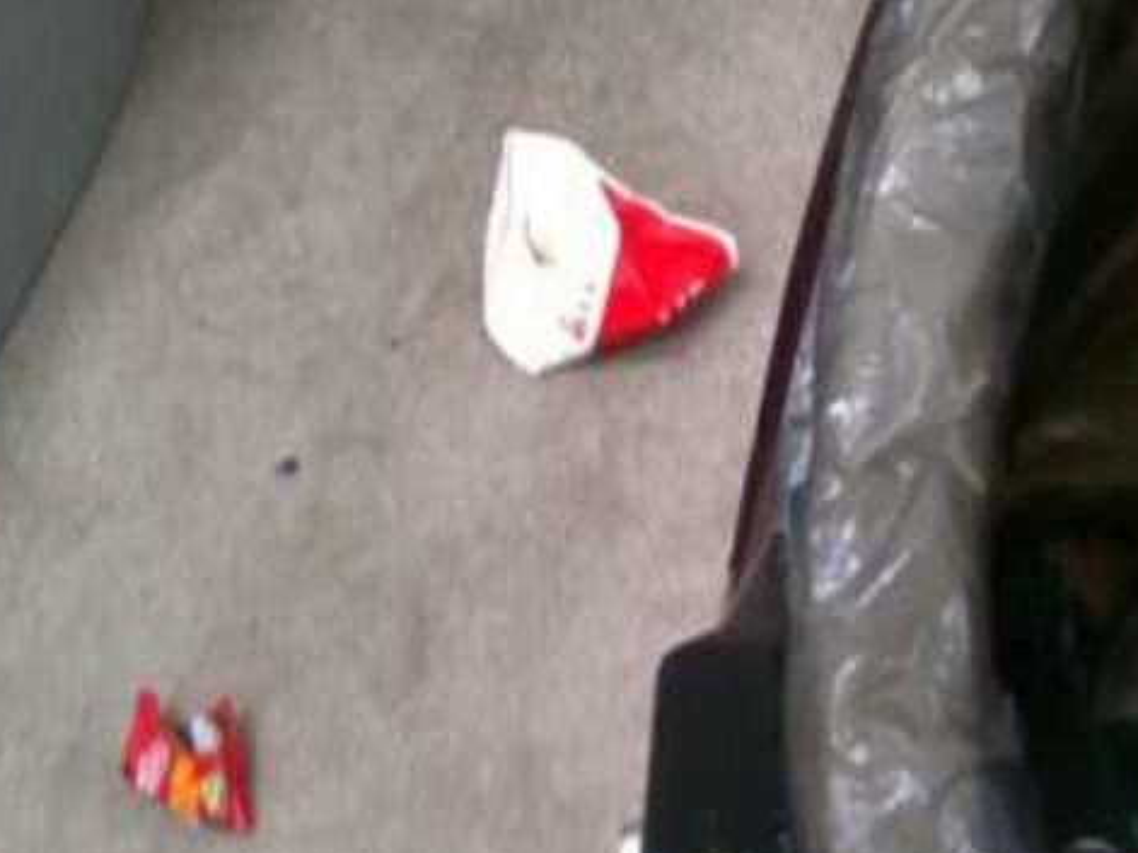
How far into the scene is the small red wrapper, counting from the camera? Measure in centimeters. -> 59.9 centimeters
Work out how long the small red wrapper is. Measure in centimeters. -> 6.7 centimeters
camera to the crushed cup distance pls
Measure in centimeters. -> 69.0 centimeters
